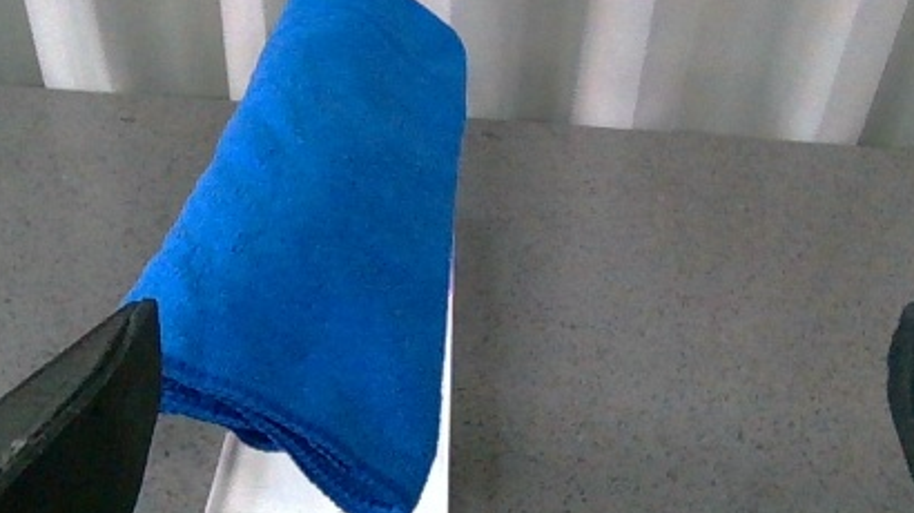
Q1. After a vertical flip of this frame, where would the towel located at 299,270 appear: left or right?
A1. left

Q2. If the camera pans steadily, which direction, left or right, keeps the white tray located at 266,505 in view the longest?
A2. left

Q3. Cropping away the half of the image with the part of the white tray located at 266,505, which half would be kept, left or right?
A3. right

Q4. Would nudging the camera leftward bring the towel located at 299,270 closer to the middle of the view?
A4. yes

